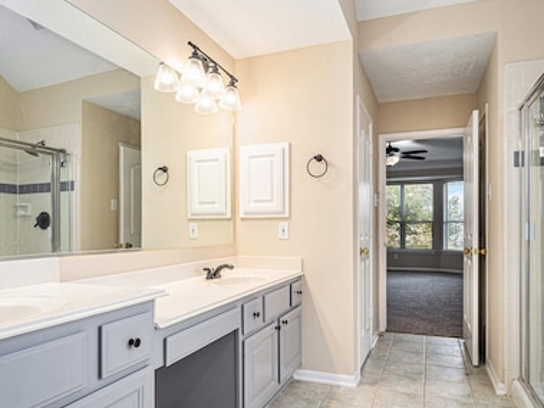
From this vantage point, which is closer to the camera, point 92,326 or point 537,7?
point 92,326

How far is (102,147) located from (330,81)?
1.59 meters

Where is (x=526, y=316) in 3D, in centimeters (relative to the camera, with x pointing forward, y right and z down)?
(224, 161, 72)

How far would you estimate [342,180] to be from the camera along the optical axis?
8.51 ft

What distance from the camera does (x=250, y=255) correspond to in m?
2.81

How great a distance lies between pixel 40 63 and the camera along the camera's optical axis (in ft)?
5.30

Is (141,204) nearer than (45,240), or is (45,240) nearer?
(45,240)

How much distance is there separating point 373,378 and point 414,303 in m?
2.93

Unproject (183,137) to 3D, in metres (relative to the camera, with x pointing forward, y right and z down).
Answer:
(2.42, -0.55, -0.40)

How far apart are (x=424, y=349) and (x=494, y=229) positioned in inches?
52.0

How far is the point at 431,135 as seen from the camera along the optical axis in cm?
379

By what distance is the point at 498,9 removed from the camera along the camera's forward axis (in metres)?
2.60

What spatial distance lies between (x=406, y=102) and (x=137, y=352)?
3549 millimetres

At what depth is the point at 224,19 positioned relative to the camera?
2.48m

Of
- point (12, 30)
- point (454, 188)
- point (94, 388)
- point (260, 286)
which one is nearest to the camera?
point (94, 388)

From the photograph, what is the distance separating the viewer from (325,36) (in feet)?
8.67

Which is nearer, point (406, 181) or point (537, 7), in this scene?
point (537, 7)

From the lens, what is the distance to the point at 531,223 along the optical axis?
7.45ft

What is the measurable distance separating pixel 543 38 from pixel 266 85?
1.86 m

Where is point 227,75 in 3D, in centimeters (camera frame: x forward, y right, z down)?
(282, -31, -90)

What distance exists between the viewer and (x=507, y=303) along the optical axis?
7.69 feet

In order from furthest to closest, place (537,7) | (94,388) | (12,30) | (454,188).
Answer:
(454,188)
(537,7)
(12,30)
(94,388)

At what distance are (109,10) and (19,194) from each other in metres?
0.99
